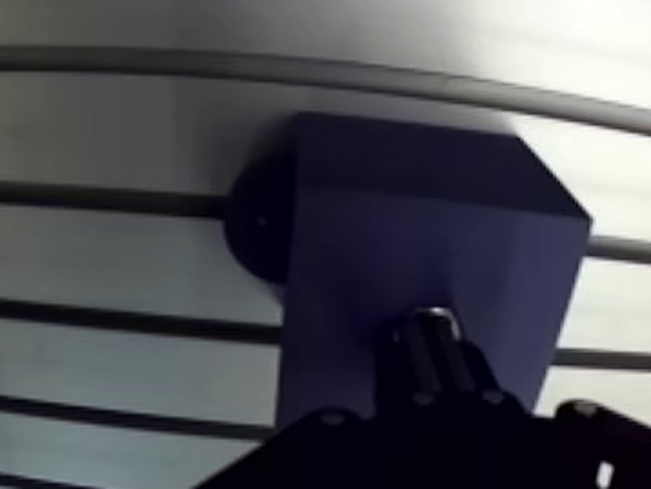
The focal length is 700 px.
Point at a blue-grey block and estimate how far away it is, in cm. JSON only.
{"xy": [439, 222], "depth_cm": 16.4}
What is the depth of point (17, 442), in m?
0.296
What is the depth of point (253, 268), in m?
0.234
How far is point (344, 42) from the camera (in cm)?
21.0
